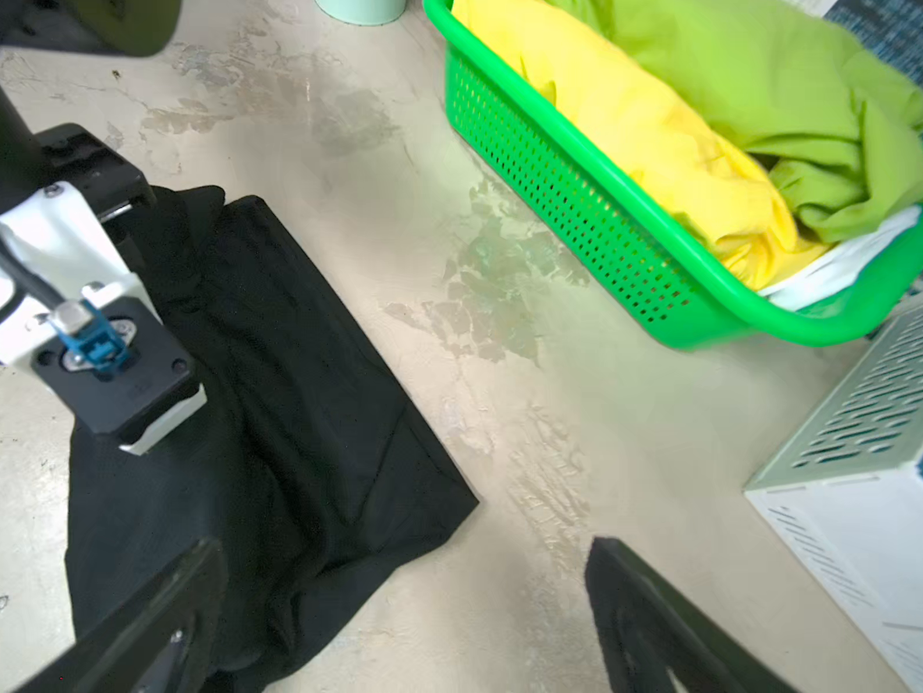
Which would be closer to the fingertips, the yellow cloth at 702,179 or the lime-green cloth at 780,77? The yellow cloth.
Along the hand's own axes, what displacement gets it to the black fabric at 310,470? 60 mm to the left, then 81 mm down, then 115 mm forward.
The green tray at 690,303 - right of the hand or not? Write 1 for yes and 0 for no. 1
